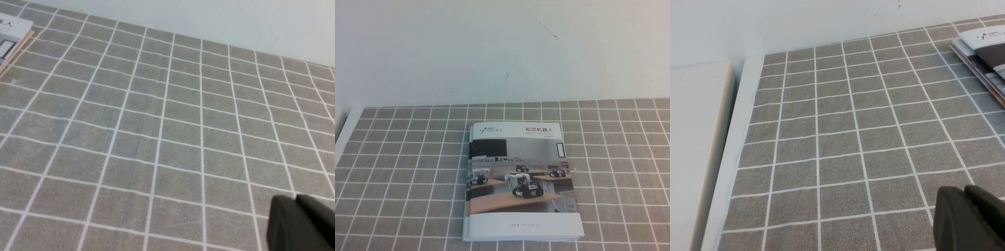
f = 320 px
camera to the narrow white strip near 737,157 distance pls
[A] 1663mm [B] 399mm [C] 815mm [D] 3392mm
B
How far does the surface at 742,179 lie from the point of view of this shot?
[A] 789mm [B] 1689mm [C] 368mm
C
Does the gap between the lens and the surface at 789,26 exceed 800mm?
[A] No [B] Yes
A
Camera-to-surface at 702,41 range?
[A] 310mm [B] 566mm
B
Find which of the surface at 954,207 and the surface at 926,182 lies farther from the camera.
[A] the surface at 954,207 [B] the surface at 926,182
B
